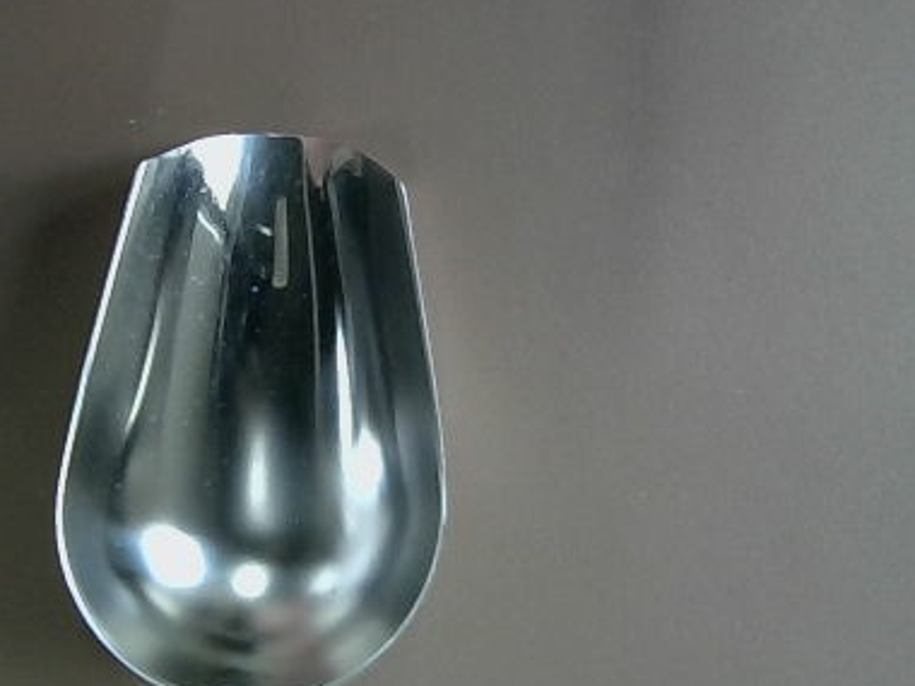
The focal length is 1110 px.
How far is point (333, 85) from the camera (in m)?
0.305
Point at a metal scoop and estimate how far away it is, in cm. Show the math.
Location: (251, 504)
Endpoints: (59, 509), (423, 590)
Apparent size = sqrt((423 - 59)^2 + (590 - 509)^2) = 373 px
Physical size ≈ 9.4 cm
Depth = focal length * physical size / apparent size = 1110 * 9.4 / 373 = 28.0 cm
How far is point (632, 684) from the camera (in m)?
0.326
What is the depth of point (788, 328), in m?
0.312
